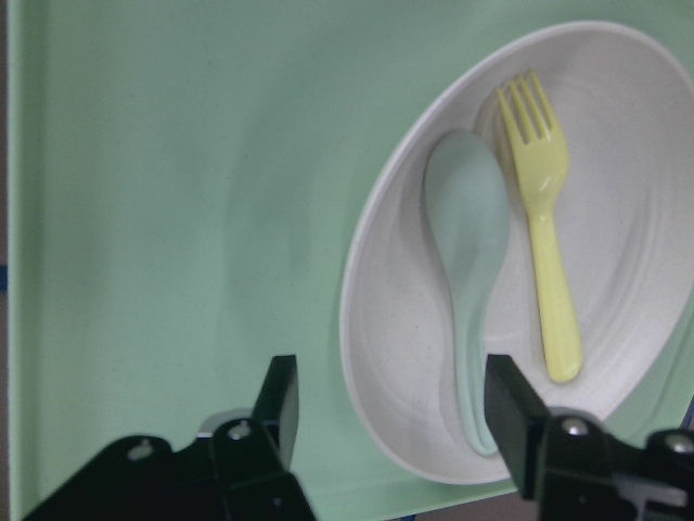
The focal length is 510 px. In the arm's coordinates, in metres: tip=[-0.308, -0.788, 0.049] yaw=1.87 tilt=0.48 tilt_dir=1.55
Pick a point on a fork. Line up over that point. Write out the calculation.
Fork: pixel (534, 129)
Spot straight below the gripper: (350, 338)
Gap right in the image ≈ 0.080 m
Gap up in the image ≈ 0.069 m
Image right, in the arm's axes = (cos(yaw), sin(yaw)) = (cos(1.87), sin(1.87)) = (-0.295, 0.956)
Image up, in the arm's axes = (-sin(yaw), cos(yaw)) = (-0.956, -0.295)
Move = gap right × image right + gap up × image up = 0.080 × (-0.295, 0.956) + 0.069 × (-0.956, -0.295) = (-0.090, 0.056) m
New position = tip + move = (-0.308, -0.788) + (-0.090, 0.056) = (-0.398, -0.732) m
Length of the move = √((-0.090)² + 0.056²) = 0.106 m
Already lined up (within 0.02 m)? 0.106 ≥ 0.02, so no
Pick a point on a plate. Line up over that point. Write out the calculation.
Plate: pixel (620, 92)
Spot straight below the gripper: (350, 338)
Gap right in the image ≈ 0.130 m
Gap up in the image ≈ 0.081 m
Image right, in the arm's axes = (cos(yaw), sin(yaw)) = (cos(1.87), sin(1.87)) = (-0.295, 0.956)
Image up, in the arm's axes = (-sin(yaw), cos(yaw)) = (-0.956, -0.295)
Move = gap right × image right + gap up × image up = 0.130 × (-0.295, 0.956) + 0.081 × (-0.956, -0.295) = (-0.116, 0.100) m
New position = tip + move = (-0.308, -0.788) + (-0.116, 0.100) = (-0.424, -0.688) m
Length of the move = √((-0.116)² + 0.100²) = 0.153 m
Already lined up (within 0.02 m)? 0.153 ≥ 0.02, so no
